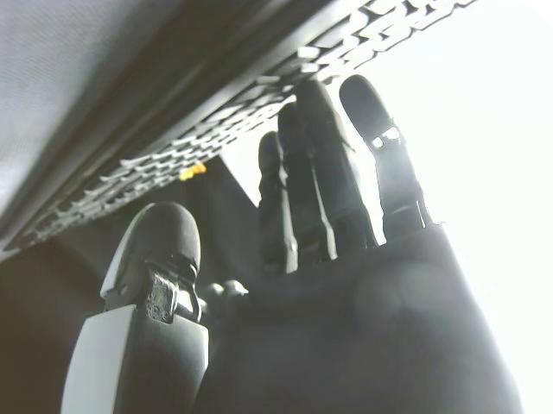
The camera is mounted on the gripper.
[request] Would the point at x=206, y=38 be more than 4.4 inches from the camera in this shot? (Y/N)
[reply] N
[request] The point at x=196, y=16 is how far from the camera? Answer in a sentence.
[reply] It's 3.1 inches away.
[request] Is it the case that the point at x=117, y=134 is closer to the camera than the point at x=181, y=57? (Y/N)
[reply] N
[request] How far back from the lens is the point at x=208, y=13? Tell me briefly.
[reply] 3.0 inches or so.
